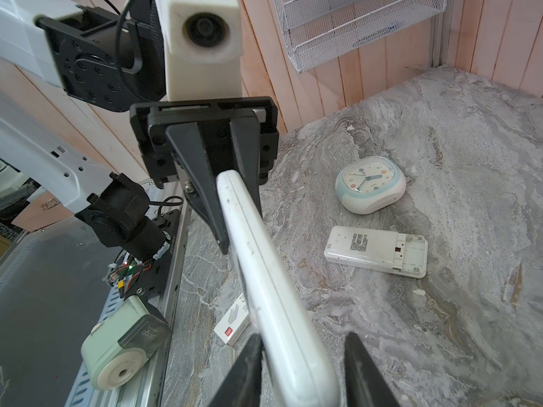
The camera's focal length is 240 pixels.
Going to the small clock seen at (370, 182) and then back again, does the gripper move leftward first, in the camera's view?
no
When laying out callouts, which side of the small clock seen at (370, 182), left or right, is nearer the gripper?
left
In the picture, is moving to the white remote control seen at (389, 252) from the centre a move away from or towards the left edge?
away from
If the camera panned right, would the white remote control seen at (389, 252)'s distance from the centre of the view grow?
no
